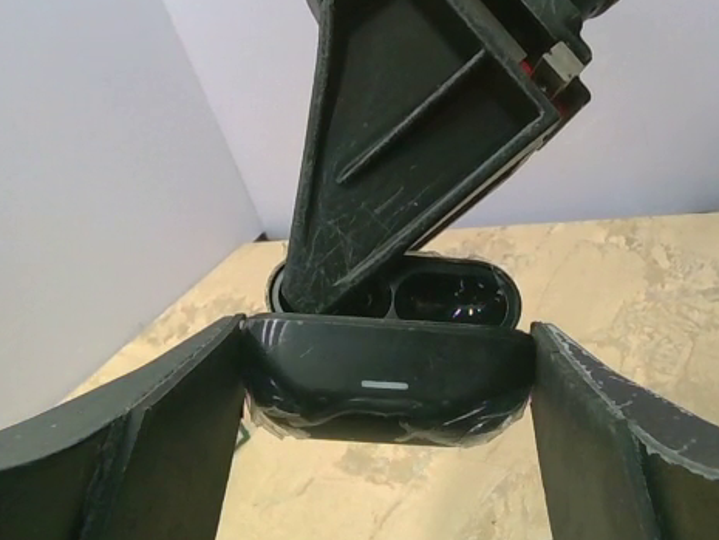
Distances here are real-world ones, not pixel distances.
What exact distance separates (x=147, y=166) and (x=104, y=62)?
0.458 ft

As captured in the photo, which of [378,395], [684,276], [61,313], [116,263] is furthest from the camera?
[116,263]

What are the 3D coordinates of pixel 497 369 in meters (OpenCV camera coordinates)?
(0.029, 0.021, 0.127)

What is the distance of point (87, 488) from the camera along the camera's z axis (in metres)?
0.081

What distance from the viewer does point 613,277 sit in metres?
0.572

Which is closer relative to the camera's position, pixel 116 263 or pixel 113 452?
pixel 113 452

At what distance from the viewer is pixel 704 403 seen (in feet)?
1.344

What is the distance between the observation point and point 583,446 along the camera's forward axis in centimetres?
10.1

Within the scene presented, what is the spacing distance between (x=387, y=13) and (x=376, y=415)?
3.92 inches

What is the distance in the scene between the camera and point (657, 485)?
0.070m

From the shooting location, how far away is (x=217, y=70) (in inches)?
34.99

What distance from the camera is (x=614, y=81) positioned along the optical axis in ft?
2.070

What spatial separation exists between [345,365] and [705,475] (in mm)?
79

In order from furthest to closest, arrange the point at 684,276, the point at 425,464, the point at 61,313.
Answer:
1. the point at 61,313
2. the point at 684,276
3. the point at 425,464

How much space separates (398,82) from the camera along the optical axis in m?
0.149

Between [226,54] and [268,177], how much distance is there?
190 millimetres

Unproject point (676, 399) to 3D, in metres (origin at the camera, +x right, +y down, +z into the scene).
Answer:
(0.232, 0.095, 0.422)

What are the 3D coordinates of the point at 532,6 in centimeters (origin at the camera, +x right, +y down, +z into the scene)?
(4.2, -6.4, 14.0)

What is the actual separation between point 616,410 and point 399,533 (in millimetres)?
359

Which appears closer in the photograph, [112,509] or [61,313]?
[112,509]

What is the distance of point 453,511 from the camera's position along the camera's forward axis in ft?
1.350

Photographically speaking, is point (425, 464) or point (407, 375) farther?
point (425, 464)

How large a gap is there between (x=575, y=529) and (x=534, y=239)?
0.613 metres
